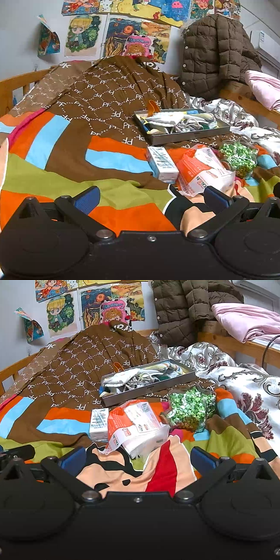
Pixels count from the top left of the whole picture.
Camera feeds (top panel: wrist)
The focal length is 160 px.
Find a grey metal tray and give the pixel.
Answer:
[193,135]

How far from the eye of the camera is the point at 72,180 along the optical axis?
10.52 inches

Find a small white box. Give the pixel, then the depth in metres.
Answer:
(163, 163), 0.394 metres

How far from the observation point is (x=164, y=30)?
1.133 m

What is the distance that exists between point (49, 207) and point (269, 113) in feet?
2.766

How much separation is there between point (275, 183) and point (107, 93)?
2.369ft

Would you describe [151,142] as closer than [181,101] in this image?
Yes

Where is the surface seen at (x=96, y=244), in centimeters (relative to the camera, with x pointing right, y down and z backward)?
(-1.7, 3.9, -5.0)

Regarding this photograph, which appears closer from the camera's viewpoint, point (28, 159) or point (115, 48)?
point (28, 159)

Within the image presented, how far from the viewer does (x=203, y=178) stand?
0.321 meters

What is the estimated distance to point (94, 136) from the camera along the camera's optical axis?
446 millimetres

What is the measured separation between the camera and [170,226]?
0.664ft

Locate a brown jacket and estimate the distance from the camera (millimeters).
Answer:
(215, 54), 864 millimeters

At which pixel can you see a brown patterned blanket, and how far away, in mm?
(111,97), 691 mm

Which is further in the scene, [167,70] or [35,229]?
[167,70]

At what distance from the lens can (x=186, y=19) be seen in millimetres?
1102

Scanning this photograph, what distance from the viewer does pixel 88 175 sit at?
11.67 inches

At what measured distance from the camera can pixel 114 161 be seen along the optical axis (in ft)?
1.232

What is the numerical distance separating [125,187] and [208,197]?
6.40 inches

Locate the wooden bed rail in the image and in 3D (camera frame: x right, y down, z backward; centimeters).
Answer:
(258, 107), at (58.7, -17.1, -63.8)

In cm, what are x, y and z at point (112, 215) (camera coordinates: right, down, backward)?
(-4.1, 10.8, -21.3)

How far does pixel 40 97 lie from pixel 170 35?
3.799 feet
